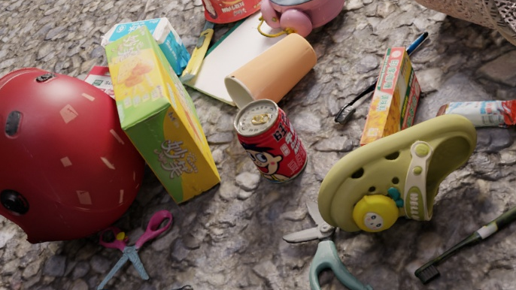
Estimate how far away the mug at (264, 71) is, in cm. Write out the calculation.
Opposite edges: (233, 102), (312, 47)
Physical size across the view ≈ 13.7 cm
Apparent size = √((312 − 233)² + (102 − 47)²) = 96 px
Focal length ≈ 690 px
Depth = focal length × physical size / apparent size = 690 × 13.7 / 96 = 98.5 cm
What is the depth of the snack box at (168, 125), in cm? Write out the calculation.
Opposite edges: (118, 39), (199, 195)
Physical size across the view ≈ 24.2 cm
Apparent size = √((199 − 118)² + (195 − 39)²) = 176 px
Depth = focal length × physical size / apparent size = 690 × 24.2 / 176 = 94.9 cm
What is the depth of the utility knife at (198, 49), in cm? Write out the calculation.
Opposite edges: (213, 23), (185, 84)
Physical size across the view ≈ 11.2 cm
Apparent size = √((213 − 185)² + (84 − 23)²) = 67 px
Depth = focal length × physical size / apparent size = 690 × 11.2 / 67 = 115.3 cm
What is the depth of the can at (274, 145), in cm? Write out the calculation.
Opposite edges: (248, 103), (291, 179)
Physical size across the view ≈ 10.9 cm
Apparent size = √((291 − 248)² + (179 − 103)²) = 87 px
Depth = focal length × physical size / apparent size = 690 × 10.9 / 87 = 86.4 cm
